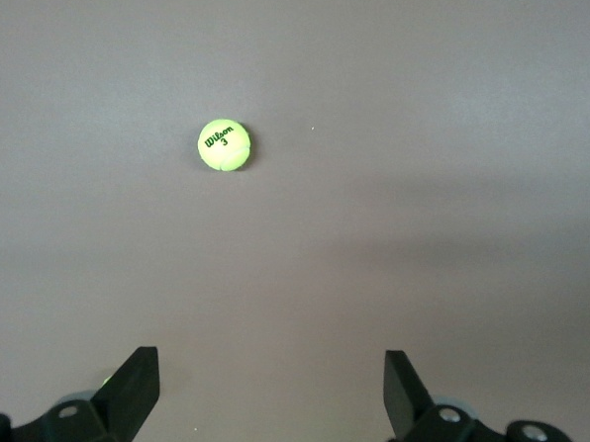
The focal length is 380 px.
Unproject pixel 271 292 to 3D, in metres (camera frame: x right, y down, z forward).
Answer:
(-0.036, 0.110, 0.593)

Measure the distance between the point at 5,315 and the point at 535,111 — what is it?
0.86m

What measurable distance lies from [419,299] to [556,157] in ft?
0.93

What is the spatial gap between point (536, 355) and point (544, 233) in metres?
0.20

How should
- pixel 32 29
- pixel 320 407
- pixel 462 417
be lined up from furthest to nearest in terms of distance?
pixel 320 407 > pixel 32 29 > pixel 462 417

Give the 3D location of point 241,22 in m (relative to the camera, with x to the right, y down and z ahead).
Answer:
(-0.073, -0.270, 0.521)

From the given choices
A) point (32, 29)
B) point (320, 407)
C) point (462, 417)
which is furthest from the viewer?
point (320, 407)

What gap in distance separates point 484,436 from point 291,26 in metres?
0.53

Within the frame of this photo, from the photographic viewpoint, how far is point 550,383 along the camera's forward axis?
0.61m

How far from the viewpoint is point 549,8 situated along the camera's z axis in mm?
510

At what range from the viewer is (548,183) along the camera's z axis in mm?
554

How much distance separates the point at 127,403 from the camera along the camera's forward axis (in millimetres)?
124

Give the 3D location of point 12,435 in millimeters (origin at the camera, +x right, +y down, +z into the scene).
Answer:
(-76, 58, 102)

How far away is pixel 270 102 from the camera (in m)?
0.54

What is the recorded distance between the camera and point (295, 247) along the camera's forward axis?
579mm

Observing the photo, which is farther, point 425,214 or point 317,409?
point 317,409

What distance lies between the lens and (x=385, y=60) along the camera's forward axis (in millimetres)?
527

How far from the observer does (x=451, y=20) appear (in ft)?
1.69

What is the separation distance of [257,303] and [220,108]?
0.971 ft

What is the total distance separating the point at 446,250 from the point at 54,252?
60.0cm

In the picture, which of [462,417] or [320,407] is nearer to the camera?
[462,417]

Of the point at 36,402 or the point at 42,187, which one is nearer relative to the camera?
the point at 42,187

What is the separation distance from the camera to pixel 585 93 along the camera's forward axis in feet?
1.74
